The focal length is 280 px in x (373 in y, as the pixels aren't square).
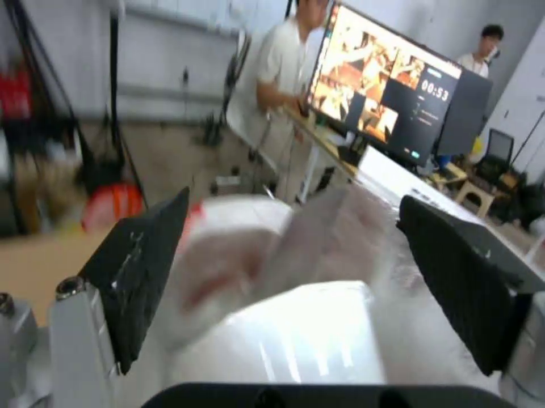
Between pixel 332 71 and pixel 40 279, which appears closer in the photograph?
pixel 40 279

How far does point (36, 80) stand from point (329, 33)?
2.137 meters

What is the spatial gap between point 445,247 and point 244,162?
8.558ft

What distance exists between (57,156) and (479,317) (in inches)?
86.70

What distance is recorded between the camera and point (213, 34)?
8.921 ft

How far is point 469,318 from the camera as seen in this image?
0.093 meters

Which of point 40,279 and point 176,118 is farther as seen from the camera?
point 176,118

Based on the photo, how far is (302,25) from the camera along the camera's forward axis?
183.4cm

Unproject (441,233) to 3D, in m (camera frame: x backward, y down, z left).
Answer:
(-0.105, 0.008, -0.065)

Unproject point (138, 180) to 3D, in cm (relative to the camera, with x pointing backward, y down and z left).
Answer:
(-184.7, -12.7, 90.1)

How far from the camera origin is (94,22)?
2155mm

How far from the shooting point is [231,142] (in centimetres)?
292.2

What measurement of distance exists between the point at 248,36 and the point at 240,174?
2.925 ft

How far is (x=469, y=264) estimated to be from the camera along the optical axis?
9.4cm

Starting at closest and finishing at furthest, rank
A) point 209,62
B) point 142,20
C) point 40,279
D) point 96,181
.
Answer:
1. point 40,279
2. point 96,181
3. point 142,20
4. point 209,62

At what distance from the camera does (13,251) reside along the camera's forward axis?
475 mm

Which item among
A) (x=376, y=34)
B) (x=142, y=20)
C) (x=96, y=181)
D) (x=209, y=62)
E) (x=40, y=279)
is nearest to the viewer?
(x=40, y=279)

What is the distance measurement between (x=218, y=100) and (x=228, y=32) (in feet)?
1.923

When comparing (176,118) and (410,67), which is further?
(176,118)

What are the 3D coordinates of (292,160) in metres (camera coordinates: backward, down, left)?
(-1.849, -0.226, -0.130)

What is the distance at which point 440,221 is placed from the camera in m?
0.106

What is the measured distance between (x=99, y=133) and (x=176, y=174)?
773 millimetres

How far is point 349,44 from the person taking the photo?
1.186 meters
